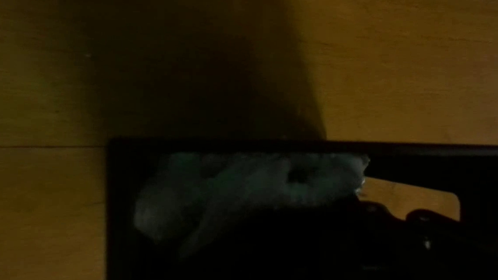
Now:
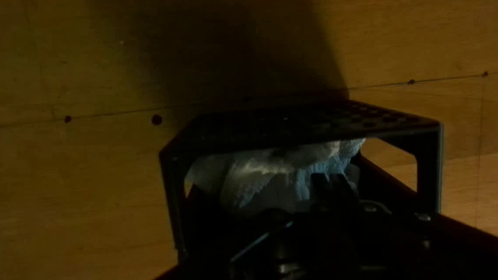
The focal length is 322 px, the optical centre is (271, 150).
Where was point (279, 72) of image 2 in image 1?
[278, 120]
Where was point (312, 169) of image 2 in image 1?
moved
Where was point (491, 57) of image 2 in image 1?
[472, 131]
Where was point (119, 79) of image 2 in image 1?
[74, 101]
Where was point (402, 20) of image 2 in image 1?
[401, 84]
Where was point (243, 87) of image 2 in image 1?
[237, 131]
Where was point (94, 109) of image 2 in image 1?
[25, 137]
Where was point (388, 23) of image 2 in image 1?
[389, 85]
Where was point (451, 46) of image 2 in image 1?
[441, 116]
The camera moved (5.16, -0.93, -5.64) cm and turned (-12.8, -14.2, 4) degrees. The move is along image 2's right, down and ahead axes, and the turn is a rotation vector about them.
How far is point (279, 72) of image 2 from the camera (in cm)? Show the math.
Match in image 1: (278, 120)
Lens distortion: small
Without the rotation = (278, 120) rotated by (12.8, 14.2, -4) degrees = (358, 38)
Shift in x = 358 - 279 = 79 px
Pixels from centre = 358 - 271 = 87 px
Depth = (focal length · move right - pixels from centre · move ahead) / shift = (322 · 5.16 - 87 · (-5.64)) / 79 = (1661.52 - (-490.68)) / 79 = 2152.2 / 79 = 27.2 cm
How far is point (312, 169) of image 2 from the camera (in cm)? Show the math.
Match in image 1: it moved, so can't triangulate
Estimated depth ≈ 17.5 cm
